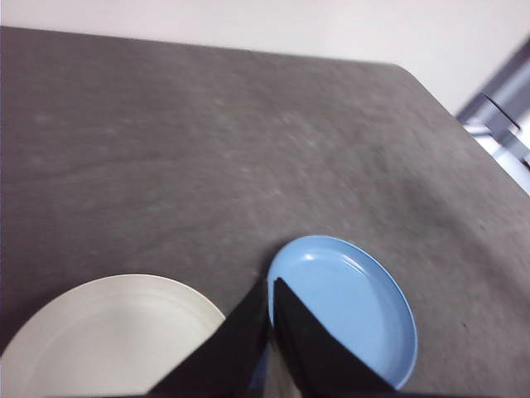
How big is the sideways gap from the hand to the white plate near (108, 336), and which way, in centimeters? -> left by 15.2
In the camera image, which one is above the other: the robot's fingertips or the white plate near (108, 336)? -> The robot's fingertips.
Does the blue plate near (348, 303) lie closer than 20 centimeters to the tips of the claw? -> No.
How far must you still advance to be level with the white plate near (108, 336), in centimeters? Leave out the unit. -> 17.9
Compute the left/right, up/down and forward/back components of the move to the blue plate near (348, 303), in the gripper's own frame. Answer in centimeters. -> right by 9.6; down by 21.9; forward by 29.6
